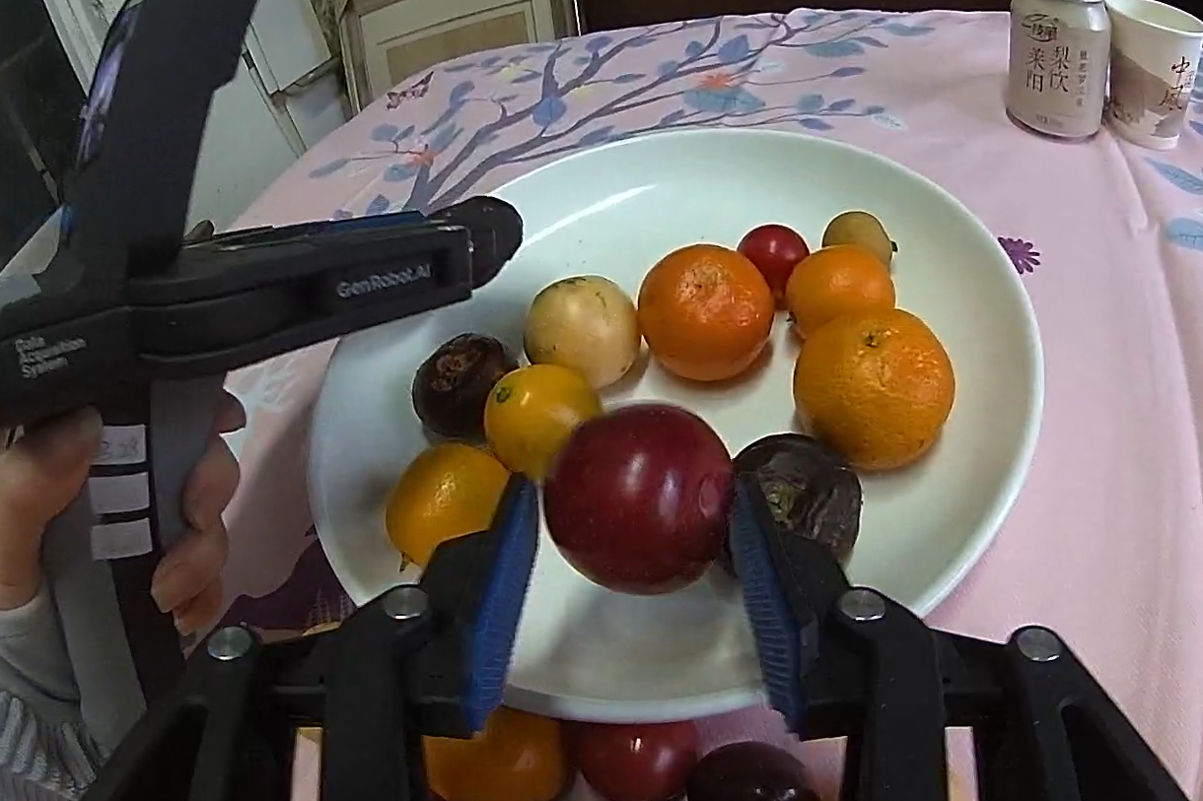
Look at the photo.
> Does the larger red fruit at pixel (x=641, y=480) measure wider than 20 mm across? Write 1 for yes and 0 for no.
1
